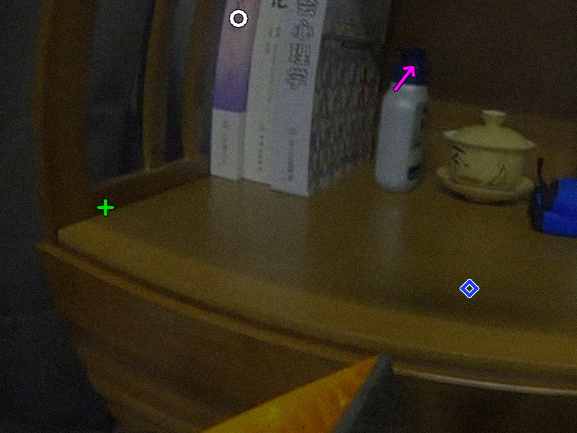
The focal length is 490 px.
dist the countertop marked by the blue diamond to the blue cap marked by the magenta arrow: 22.5 cm
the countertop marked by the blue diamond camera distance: 24.6 cm
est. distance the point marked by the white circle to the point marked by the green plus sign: 19.6 cm
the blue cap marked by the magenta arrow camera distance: 37.4 cm
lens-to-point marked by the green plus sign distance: 32.7 cm
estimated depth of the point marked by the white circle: 37.0 cm
